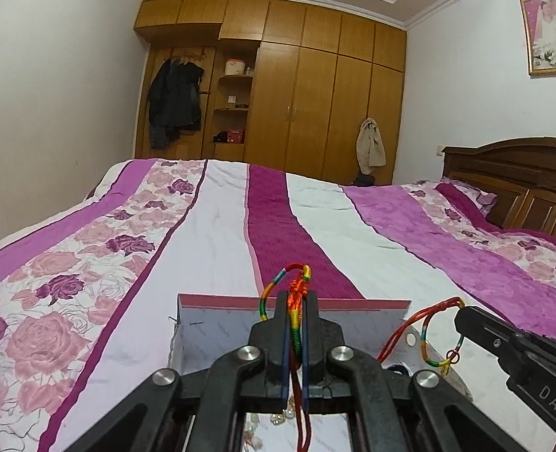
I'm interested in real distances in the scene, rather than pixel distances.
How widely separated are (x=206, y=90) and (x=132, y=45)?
3.533 feet

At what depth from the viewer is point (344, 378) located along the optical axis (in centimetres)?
7.0

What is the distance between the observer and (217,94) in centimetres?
283.8

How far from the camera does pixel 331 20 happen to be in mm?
2243

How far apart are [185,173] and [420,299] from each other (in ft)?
3.41

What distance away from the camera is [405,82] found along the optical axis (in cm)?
246.4

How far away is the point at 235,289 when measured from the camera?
438mm

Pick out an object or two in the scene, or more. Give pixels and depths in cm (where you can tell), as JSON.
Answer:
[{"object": "wardrobe", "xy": [313, 83], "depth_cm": 243.3}, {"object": "open pink box", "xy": [220, 323], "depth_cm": 26.8}, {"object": "rainbow cord bracelet", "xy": [298, 294]}]

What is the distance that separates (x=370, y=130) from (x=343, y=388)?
2842mm

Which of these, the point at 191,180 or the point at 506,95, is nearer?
the point at 191,180

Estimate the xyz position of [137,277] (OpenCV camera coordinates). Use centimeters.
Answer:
(-23.9, 8.5, 41.1)

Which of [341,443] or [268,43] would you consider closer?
[341,443]

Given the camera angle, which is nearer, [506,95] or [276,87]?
[506,95]

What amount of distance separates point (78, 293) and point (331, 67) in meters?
2.81

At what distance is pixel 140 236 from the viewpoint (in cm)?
58.9

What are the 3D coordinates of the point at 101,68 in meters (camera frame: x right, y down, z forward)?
(-1.619, -1.426, 1.778)

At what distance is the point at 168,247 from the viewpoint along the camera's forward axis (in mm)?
559

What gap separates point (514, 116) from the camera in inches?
45.86
